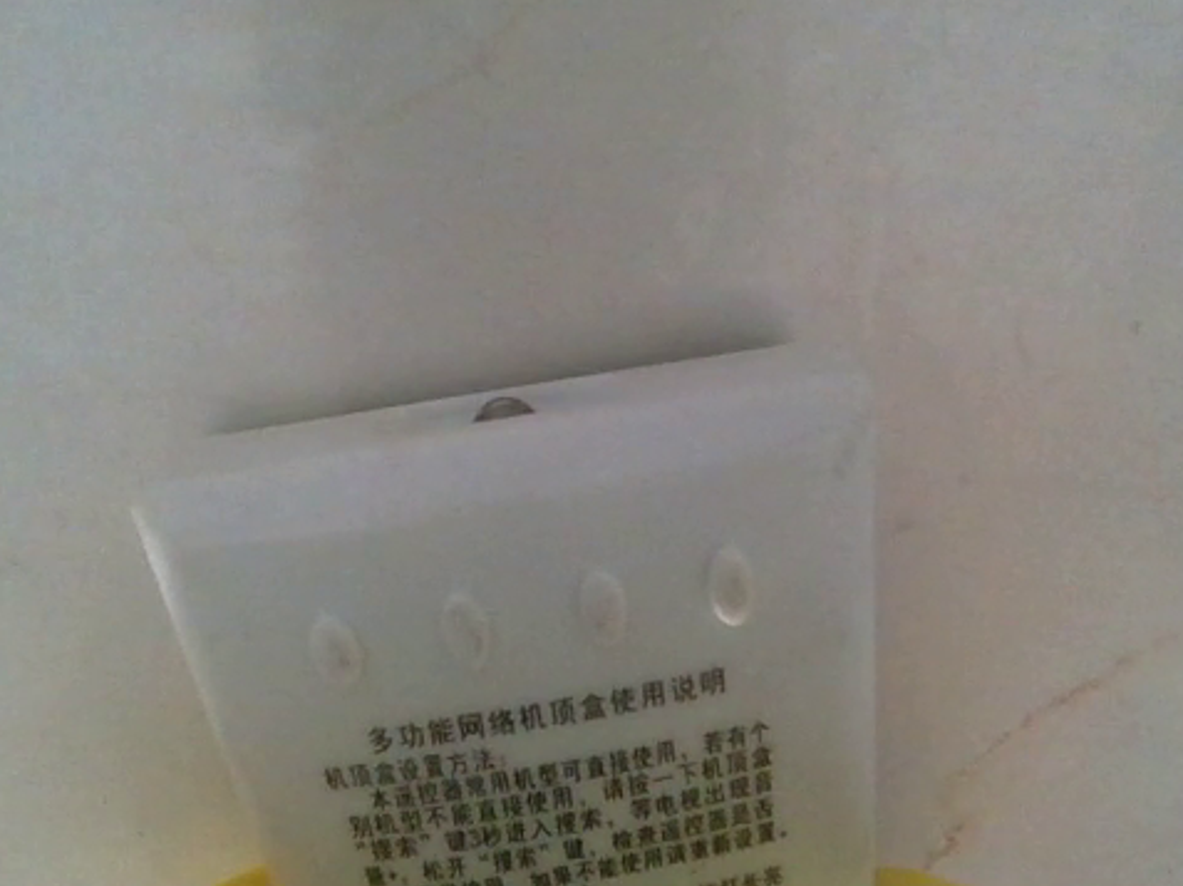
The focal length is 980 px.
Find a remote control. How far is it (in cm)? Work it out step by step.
Location: (534, 688)
Edges: (256, 818), (872, 713)
Size in the image = √((872 - 256)² + (818 - 713)²) = 625 px
True size ≈ 4.5 cm
Distance from the camera = focal length × true size / size in the image = 980 × 4.5 / 625 = 7.1 cm
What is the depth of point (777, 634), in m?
0.066
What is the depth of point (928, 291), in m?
0.073
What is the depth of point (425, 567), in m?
0.062
